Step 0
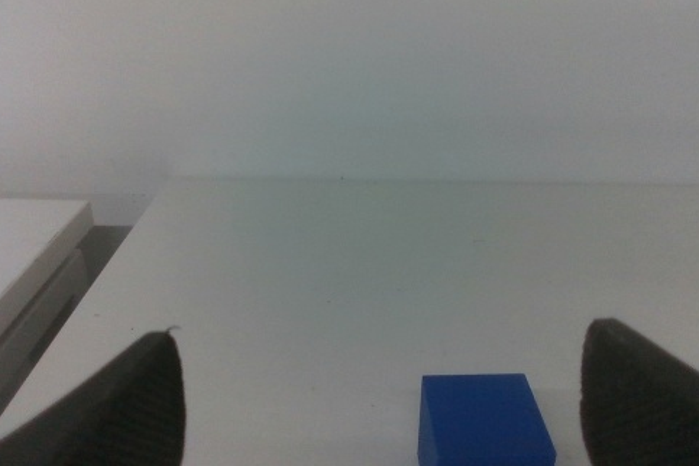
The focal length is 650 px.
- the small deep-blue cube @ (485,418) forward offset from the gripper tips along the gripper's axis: 13.7 cm
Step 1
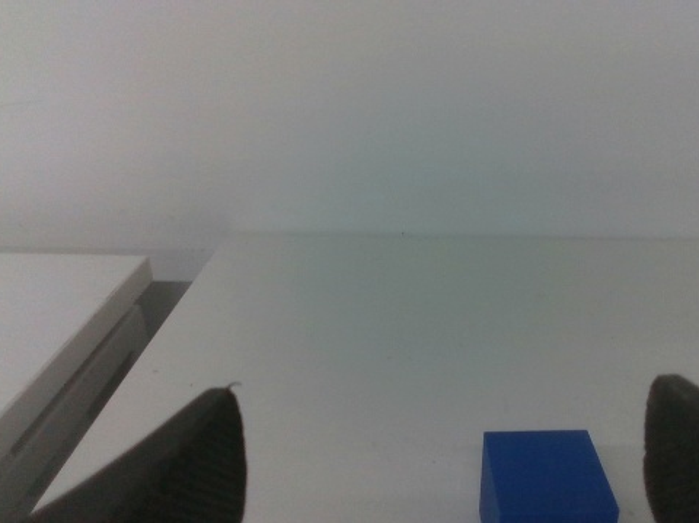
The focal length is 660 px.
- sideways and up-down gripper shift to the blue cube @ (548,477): 5.2 cm to the right and 12.1 cm down
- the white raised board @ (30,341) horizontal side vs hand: Left
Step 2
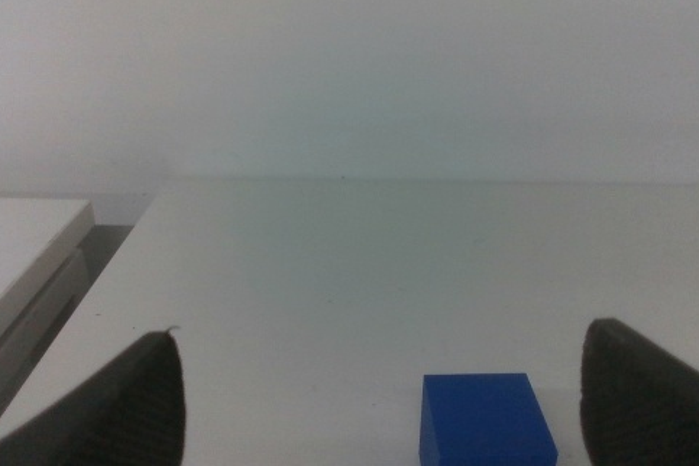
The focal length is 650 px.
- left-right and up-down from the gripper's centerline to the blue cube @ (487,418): 5.2 cm to the right and 12.0 cm down
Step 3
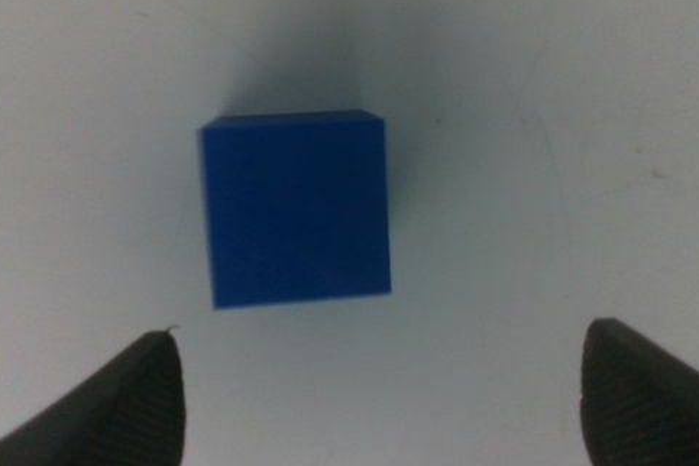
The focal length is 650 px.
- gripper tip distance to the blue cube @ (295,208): 6.8 cm
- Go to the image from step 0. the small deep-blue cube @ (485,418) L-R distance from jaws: 5.2 cm to the right
